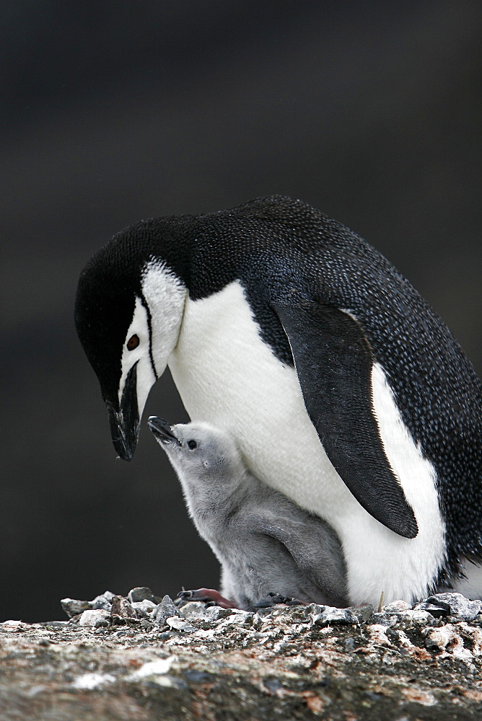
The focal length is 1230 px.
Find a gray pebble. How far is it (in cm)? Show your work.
Pixel: (335, 617)
Edges: (313, 618), (356, 616)
Size in the image = √((356 - 313)² + (618 - 616)²) = 43 px
Actual size ≈ 3.2 cm
Depth = focal length × actual size / size in the image = 1230 × 3.2 / 43 = 91.5 cm
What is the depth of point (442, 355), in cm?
105.2
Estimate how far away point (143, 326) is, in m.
1.045
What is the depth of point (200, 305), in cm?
104.3
